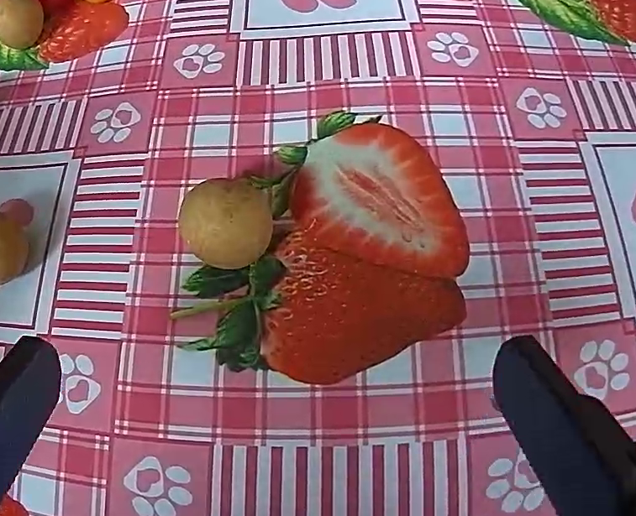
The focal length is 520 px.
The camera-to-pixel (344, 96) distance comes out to 172 mm.
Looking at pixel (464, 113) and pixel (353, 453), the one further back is pixel (464, 113).
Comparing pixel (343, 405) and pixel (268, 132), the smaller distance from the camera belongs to pixel (343, 405).
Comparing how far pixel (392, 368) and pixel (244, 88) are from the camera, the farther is pixel (244, 88).
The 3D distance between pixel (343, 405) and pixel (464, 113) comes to 104 mm.
